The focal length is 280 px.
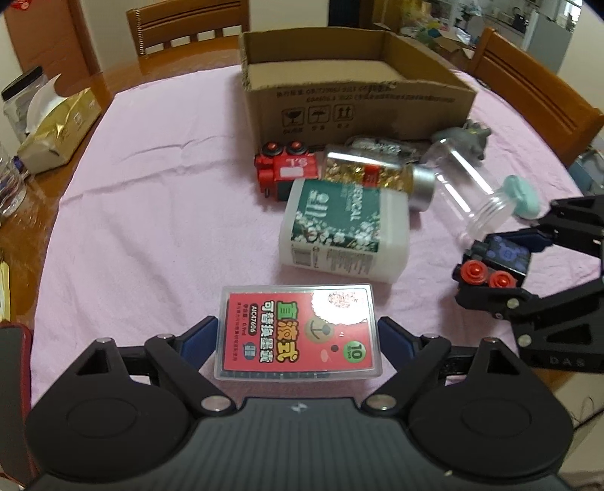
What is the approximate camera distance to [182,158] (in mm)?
266

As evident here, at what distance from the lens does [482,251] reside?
16.7cm

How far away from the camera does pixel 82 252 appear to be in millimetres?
207

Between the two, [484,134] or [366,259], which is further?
[484,134]

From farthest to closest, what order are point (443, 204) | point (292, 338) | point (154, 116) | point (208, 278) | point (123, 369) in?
point (154, 116) → point (443, 204) → point (208, 278) → point (292, 338) → point (123, 369)

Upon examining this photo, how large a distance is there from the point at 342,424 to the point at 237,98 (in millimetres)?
381

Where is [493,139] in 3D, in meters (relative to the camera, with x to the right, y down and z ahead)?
(0.280, -0.165, 0.308)

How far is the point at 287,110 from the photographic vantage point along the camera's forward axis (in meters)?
0.23

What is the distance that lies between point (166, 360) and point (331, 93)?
0.23 m

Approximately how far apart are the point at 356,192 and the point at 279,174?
0.07 meters

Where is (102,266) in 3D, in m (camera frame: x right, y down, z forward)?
(-0.170, 0.010, 0.200)

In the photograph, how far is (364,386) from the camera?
16.1 cm

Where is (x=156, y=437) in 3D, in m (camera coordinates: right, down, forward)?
(-0.029, 0.038, 0.044)

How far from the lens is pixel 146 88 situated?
371 mm

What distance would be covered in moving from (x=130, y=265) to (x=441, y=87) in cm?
33.3

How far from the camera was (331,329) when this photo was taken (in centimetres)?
13.6

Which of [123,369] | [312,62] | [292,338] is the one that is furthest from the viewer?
[312,62]

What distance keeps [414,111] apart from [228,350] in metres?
0.27

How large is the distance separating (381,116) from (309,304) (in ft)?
0.68

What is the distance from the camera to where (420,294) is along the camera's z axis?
0.19 metres

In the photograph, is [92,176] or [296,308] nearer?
[296,308]

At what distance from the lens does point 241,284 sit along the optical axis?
197 mm

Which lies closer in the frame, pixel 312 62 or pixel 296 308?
pixel 296 308
